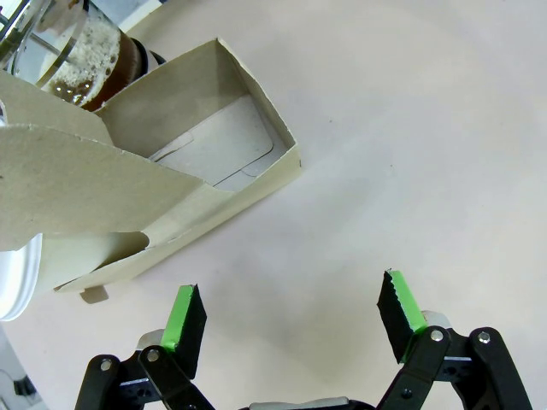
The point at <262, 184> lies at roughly 19 centimeters from the camera.
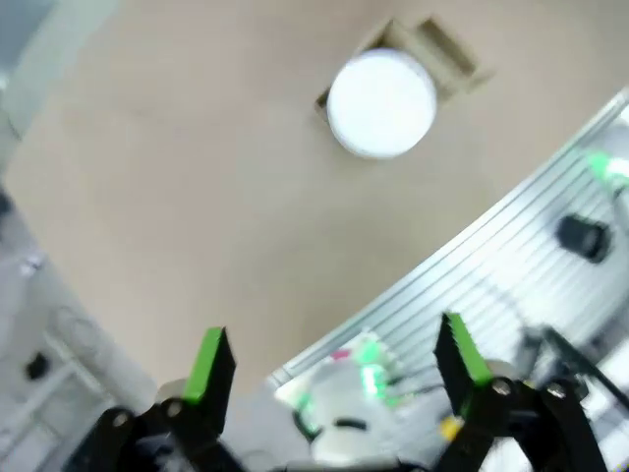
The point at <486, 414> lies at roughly 8 centimeters from the camera.
